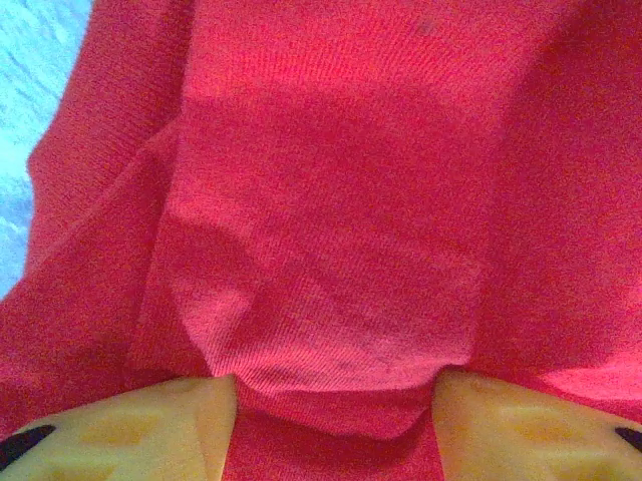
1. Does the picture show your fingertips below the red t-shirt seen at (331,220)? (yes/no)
yes
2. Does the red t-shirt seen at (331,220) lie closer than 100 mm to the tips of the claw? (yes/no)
yes
